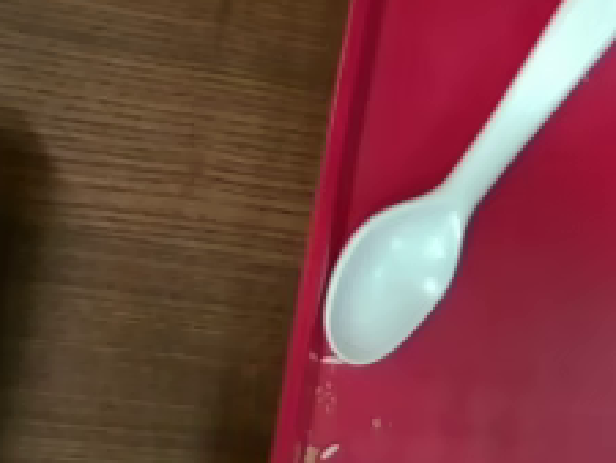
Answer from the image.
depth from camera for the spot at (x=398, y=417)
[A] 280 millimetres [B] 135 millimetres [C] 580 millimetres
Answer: A
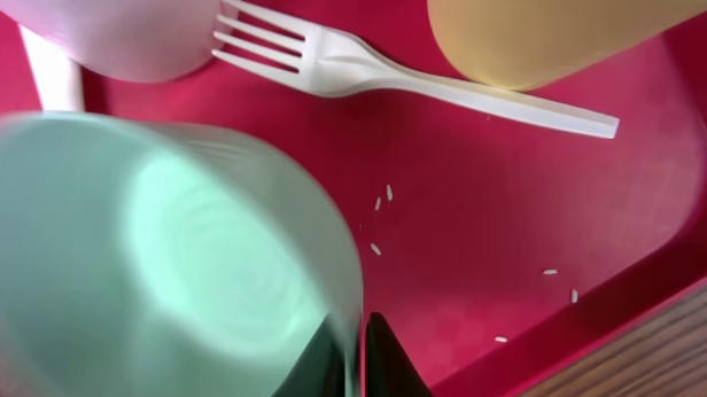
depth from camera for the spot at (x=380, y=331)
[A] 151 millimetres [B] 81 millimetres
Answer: B
